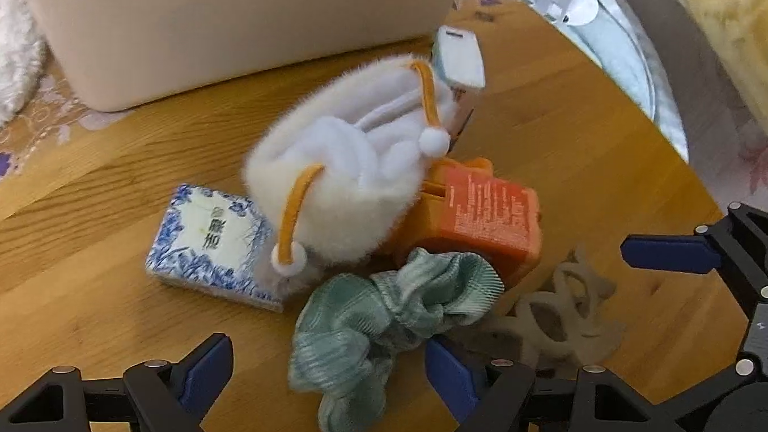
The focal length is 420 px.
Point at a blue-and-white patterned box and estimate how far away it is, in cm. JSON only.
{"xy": [212, 236], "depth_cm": 19.1}
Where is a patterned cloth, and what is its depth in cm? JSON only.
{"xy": [354, 324], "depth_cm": 12.7}
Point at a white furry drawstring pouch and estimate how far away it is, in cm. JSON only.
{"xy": [335, 172], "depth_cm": 14.0}
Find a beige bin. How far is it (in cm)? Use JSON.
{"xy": [140, 19], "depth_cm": 18.2}
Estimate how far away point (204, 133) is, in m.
0.254
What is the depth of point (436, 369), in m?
0.124
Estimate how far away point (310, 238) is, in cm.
14.8
